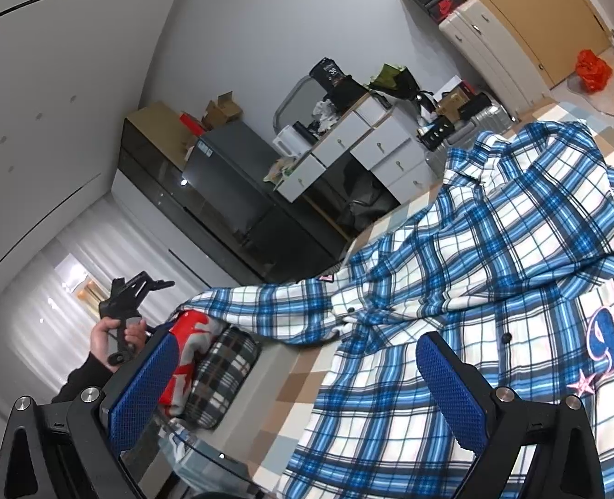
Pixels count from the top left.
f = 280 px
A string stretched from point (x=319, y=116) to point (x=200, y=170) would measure 1.14 metres.
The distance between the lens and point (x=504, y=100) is 1.08 metres.
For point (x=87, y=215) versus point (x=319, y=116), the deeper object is point (x=87, y=215).
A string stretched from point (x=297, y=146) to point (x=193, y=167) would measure 1.06 metres.
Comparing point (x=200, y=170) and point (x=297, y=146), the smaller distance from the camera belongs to point (x=297, y=146).
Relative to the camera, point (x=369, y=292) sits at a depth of 0.51 metres.
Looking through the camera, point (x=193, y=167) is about 2.33 metres away.
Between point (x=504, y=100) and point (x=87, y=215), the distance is 4.69 metres.
